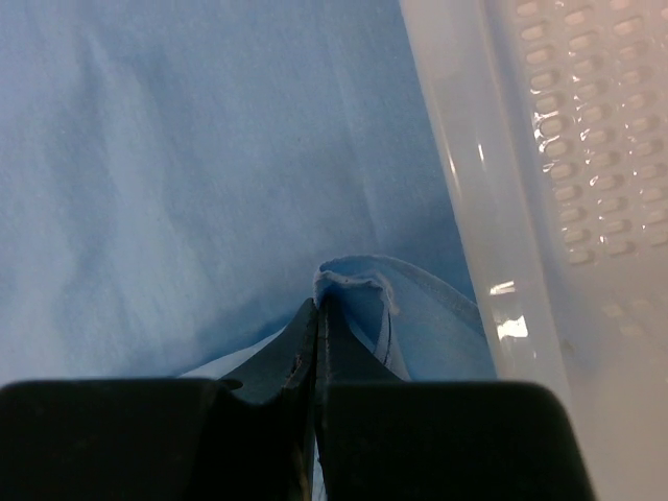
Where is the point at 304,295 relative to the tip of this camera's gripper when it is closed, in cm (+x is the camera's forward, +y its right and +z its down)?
(5.7, -1.1, 0.2)

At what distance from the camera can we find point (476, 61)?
17.7 centimetres

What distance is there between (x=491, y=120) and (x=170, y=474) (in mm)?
187

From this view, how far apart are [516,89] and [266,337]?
6.50 inches

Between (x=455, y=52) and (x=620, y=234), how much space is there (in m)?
0.11

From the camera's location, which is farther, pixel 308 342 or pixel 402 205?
pixel 402 205

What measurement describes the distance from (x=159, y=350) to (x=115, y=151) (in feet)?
0.35

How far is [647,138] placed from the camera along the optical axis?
0.564ft

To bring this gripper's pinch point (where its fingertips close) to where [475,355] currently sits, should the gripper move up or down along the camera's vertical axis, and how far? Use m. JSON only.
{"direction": "down", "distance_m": 0.028}

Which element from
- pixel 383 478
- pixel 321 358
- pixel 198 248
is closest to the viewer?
pixel 383 478

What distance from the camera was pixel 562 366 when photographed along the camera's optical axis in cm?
19.4

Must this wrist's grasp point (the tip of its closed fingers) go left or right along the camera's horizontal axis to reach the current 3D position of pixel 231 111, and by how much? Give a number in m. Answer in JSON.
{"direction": "left", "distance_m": 0.045}

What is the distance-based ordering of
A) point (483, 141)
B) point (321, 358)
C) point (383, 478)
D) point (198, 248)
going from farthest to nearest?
point (198, 248)
point (483, 141)
point (321, 358)
point (383, 478)

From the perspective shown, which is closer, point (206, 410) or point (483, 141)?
point (206, 410)

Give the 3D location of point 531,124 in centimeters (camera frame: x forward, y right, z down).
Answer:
(17.7, 8.5, -5.6)

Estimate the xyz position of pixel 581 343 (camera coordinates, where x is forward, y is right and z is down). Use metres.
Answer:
(0.191, 0.115, 0.042)

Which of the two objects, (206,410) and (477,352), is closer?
(206,410)

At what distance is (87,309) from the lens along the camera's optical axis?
0.744 feet

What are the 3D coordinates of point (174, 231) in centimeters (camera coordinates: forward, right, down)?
(21.1, -8.3, -1.1)

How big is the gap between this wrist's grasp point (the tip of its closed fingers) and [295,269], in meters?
0.06

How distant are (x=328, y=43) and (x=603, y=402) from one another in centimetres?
21.2

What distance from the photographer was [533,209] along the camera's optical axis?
0.602 feet

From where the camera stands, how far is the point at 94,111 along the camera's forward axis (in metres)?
0.21

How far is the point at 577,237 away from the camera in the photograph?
7.17 inches

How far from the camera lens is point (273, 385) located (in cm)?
7.3

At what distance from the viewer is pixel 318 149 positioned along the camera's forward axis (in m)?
0.19

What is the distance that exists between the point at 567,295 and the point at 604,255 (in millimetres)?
24
